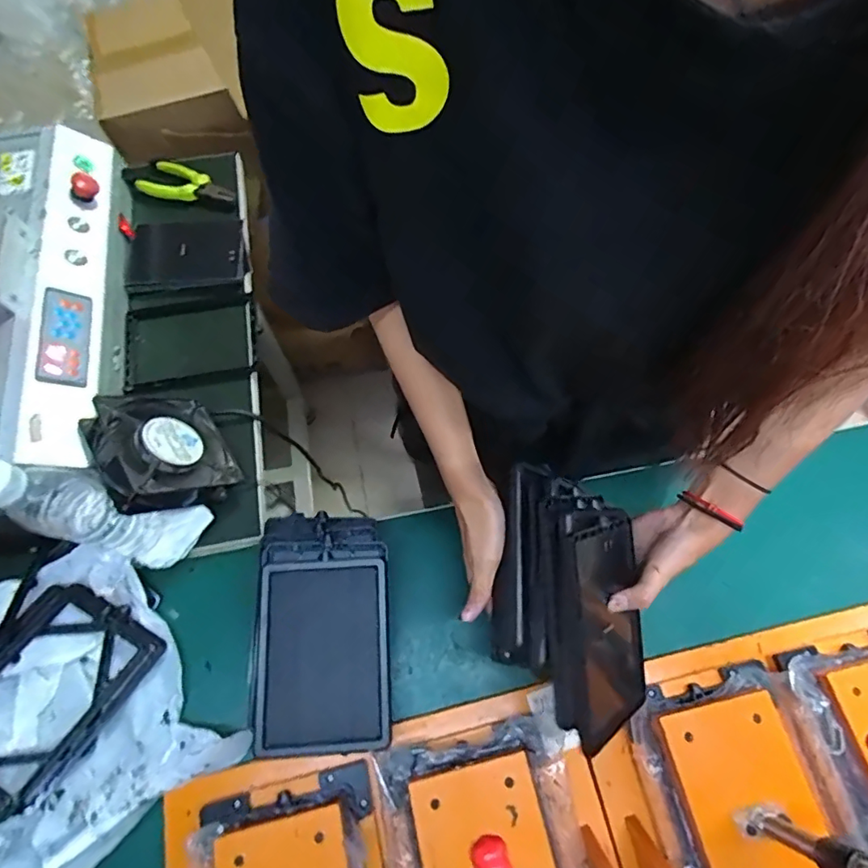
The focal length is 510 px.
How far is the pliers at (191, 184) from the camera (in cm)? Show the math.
Edge pixels: (133, 182), (234, 197)
Actual size across the line of sight ≈ 15.0 cm
Apparent size = sqrt((234 - 133)^2 + (197 - 182)^2) = 102 px
Distance from the camera = focal length * actual size / apparent size = 510 * 15.0 / 102 = 75.0 cm
